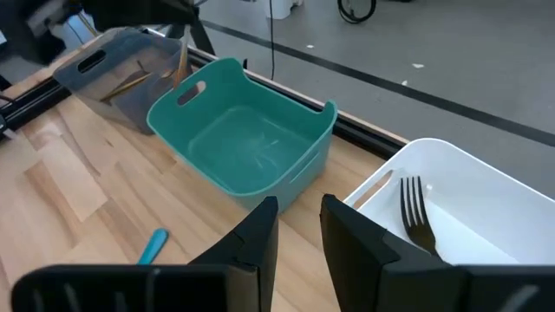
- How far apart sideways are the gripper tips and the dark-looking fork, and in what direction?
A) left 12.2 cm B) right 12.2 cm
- B
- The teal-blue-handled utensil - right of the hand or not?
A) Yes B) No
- B
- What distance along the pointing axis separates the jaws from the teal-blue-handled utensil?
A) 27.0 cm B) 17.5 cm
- B
